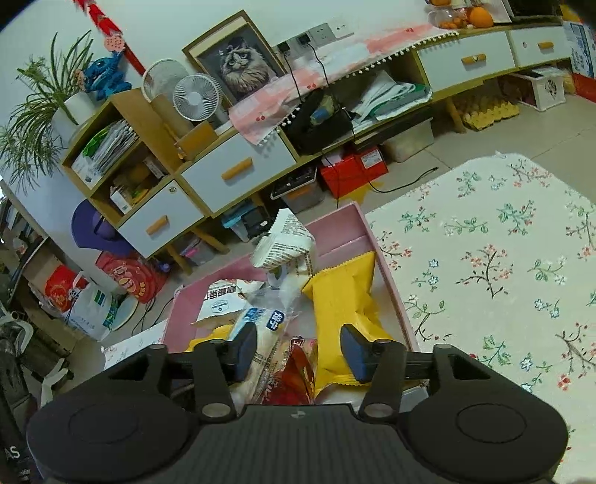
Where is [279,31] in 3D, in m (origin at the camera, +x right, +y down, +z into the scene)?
(-0.078, -0.890, 0.782)

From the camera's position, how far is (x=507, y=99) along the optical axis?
811mm

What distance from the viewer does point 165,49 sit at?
29.78 inches

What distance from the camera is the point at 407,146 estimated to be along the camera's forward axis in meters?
0.893

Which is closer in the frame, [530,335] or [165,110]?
[530,335]

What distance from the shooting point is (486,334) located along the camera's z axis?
159mm

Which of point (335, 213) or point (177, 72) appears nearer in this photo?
point (335, 213)

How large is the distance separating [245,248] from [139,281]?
605 millimetres

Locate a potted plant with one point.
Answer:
(40,111)

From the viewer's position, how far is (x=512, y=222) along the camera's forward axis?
0.200m

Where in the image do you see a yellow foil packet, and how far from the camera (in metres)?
(343, 298), 0.192 metres

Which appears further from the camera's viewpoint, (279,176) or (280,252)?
(279,176)

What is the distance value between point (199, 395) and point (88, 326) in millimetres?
1745

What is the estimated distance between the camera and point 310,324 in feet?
0.749

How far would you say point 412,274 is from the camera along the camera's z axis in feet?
0.752

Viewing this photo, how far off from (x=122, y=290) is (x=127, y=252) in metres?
0.551

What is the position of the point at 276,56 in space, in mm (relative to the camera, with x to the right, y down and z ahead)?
(-89, -789, 841)

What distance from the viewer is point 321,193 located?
1024 millimetres

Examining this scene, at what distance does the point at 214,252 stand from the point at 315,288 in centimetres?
103.9
